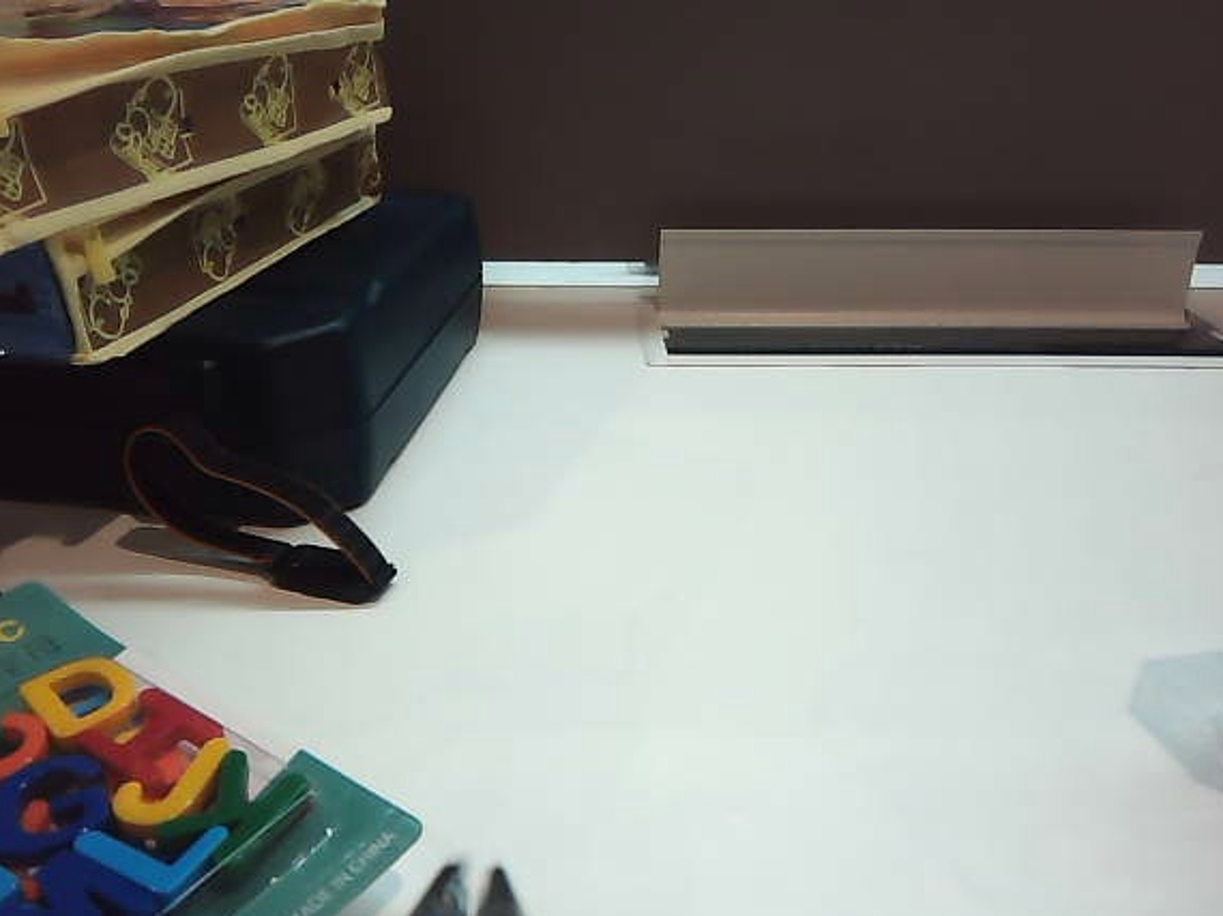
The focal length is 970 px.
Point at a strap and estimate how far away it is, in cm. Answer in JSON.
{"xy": [177, 462], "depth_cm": 40.6}
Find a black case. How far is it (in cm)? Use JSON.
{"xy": [320, 363], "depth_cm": 40.6}
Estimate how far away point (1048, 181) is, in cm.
68.2
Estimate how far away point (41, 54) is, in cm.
31.6
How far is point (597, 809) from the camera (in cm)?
29.8
